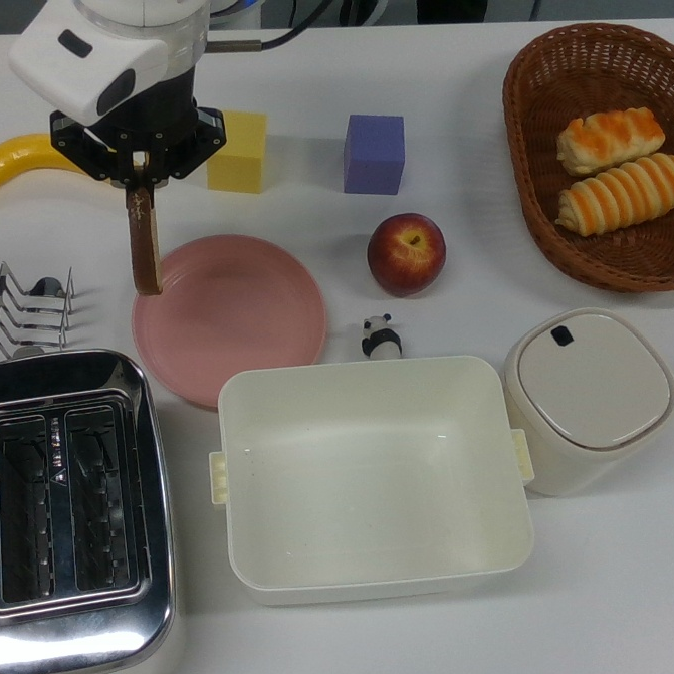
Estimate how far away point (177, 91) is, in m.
0.60
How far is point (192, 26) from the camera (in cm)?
54.1
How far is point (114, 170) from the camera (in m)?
0.70
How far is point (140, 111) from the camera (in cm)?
59.9
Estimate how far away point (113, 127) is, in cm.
64.6
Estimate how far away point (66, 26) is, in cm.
53.1
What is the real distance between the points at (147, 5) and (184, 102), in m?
0.11
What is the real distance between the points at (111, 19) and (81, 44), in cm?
2.3
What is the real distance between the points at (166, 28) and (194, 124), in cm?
12.8
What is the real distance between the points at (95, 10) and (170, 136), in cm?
14.7
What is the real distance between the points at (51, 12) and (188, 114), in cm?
13.4
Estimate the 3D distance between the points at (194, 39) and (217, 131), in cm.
11.9
